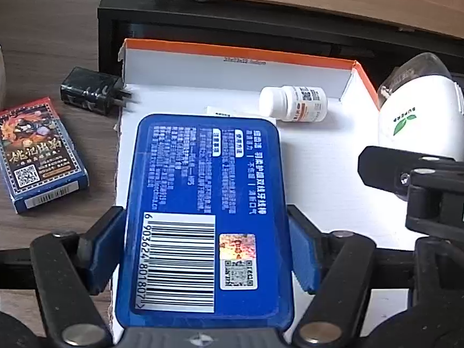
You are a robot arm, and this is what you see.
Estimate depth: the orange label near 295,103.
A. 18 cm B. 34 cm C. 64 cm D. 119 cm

B

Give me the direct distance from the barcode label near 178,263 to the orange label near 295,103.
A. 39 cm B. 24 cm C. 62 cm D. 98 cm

B

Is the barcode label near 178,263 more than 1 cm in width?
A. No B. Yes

B

